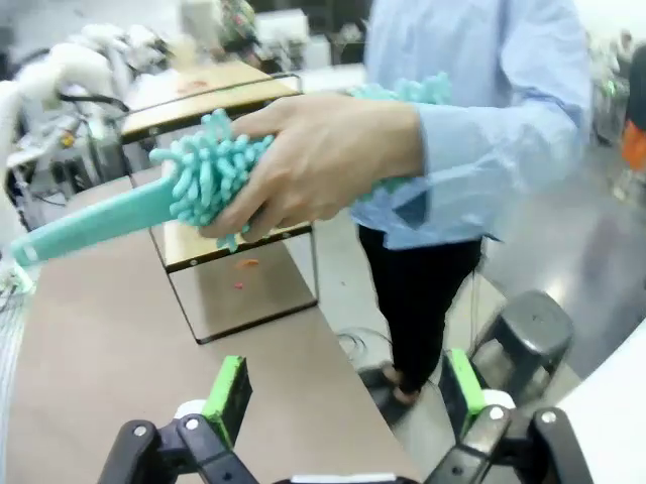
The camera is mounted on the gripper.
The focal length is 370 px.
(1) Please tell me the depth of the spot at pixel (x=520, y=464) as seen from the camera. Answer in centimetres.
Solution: 8.2 centimetres
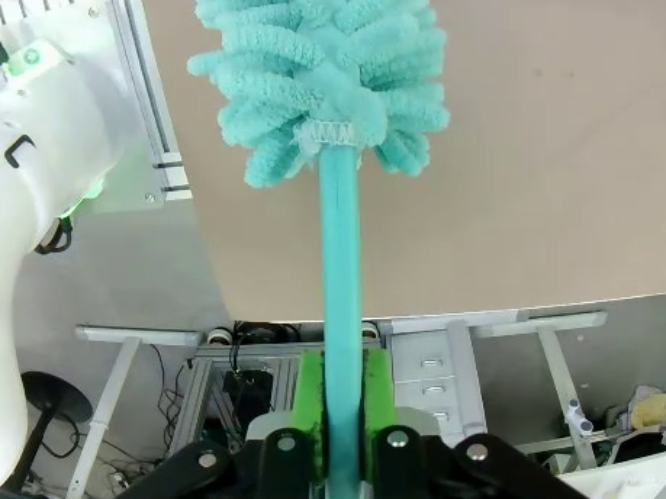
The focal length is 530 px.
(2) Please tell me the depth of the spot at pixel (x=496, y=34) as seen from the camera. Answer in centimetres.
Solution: 31.5 centimetres
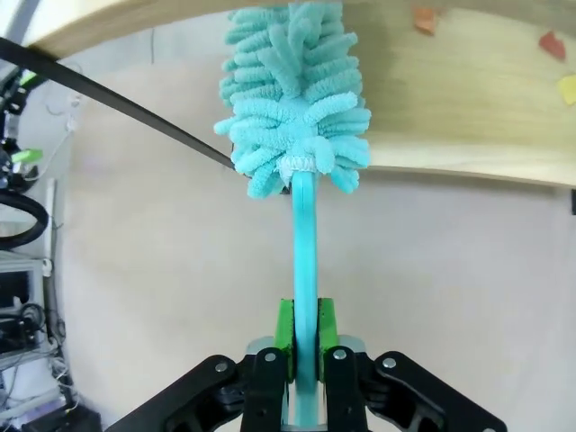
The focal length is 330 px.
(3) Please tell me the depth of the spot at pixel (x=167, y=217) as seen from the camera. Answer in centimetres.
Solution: 46.0 centimetres
